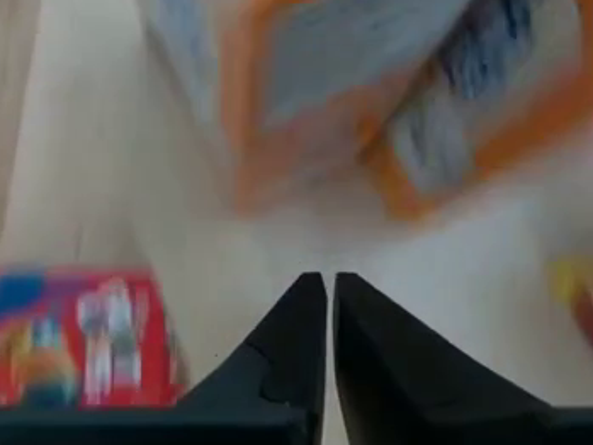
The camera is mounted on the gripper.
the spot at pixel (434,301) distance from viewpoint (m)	0.17
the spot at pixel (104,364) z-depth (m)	0.25
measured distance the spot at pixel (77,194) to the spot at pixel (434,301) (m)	0.22
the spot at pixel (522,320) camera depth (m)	0.17
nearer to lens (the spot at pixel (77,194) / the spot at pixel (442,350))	spot at pixel (442,350)
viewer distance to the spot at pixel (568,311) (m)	0.18
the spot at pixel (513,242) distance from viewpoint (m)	0.18
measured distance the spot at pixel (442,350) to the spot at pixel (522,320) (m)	0.11
